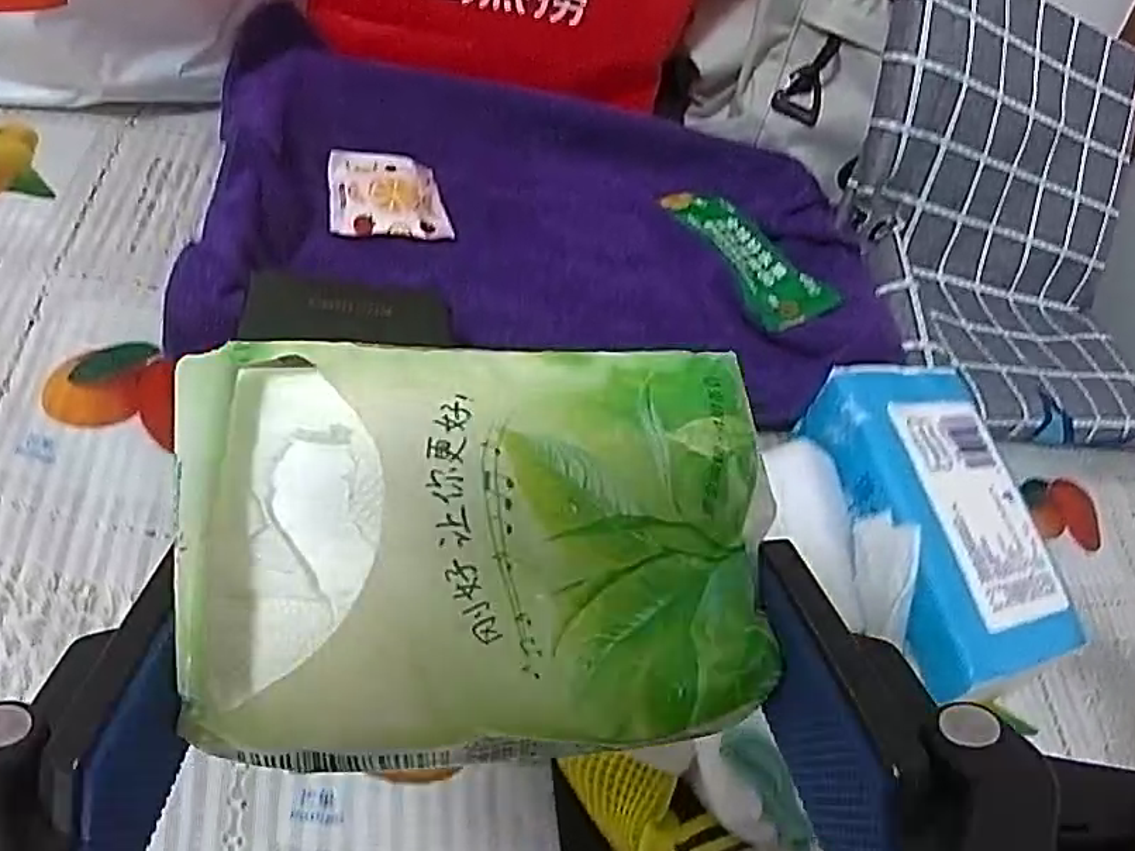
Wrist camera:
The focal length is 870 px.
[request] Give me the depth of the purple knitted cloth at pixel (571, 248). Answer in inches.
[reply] 18.3 inches
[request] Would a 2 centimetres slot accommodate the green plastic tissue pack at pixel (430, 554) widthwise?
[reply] no
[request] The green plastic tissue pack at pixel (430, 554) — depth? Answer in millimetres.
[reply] 94 millimetres
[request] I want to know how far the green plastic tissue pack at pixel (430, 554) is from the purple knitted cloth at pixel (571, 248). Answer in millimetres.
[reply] 379 millimetres
